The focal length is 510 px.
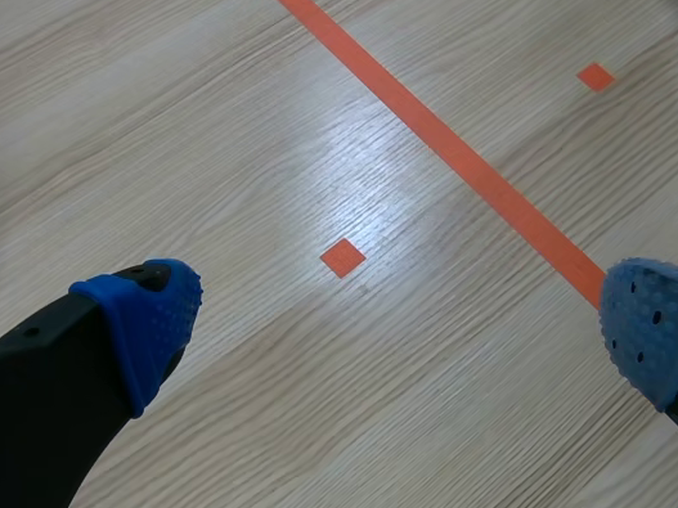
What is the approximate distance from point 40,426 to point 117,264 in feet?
0.885

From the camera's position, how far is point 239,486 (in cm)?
26.1

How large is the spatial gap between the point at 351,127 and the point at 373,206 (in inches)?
2.49

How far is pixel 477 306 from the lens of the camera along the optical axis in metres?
0.284

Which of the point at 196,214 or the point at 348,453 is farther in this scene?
the point at 196,214

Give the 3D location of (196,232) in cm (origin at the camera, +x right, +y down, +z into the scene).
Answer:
(-9.0, -1.4, 32.5)

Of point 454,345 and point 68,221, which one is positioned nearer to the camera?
point 454,345

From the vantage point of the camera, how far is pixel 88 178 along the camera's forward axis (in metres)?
0.352

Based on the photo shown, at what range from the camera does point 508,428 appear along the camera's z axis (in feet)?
0.842

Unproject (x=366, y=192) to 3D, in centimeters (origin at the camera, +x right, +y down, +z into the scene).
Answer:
(1.7, -3.9, 32.3)

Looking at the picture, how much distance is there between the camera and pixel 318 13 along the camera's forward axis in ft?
1.286

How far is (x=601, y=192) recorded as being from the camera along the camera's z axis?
304 millimetres

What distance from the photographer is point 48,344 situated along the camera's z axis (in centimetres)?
7.2

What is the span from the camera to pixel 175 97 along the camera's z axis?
1.224 feet

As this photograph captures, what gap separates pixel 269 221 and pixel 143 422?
137 mm

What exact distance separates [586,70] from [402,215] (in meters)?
0.171

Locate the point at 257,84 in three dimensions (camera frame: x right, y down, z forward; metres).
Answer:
(-0.058, -0.123, 0.369)

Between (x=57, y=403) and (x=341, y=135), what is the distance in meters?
0.290

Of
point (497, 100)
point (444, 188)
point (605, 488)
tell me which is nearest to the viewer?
point (605, 488)

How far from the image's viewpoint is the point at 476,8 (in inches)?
14.88

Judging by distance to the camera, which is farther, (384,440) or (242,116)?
(242,116)

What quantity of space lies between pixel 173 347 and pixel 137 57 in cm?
36.0

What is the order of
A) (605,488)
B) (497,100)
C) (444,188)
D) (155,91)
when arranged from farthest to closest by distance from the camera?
(155,91), (497,100), (444,188), (605,488)
